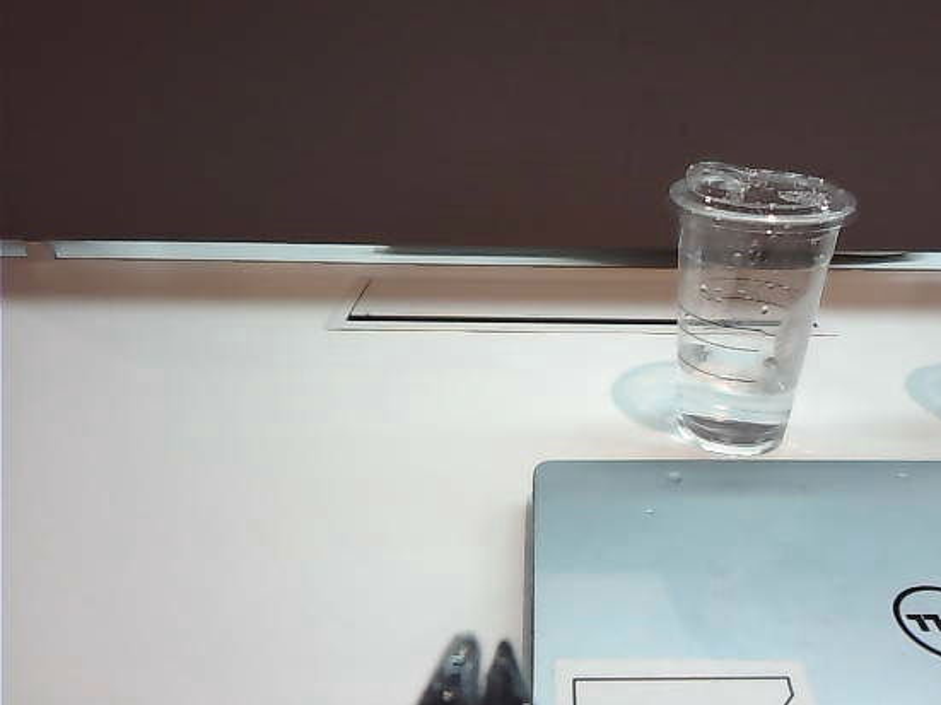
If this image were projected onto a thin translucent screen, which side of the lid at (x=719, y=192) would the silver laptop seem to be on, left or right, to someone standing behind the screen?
Left.
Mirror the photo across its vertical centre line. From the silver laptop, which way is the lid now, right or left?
Right.
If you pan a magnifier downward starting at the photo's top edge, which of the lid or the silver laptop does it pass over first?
The lid.
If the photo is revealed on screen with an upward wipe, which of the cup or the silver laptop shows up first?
The silver laptop.
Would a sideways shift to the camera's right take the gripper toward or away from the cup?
Toward.
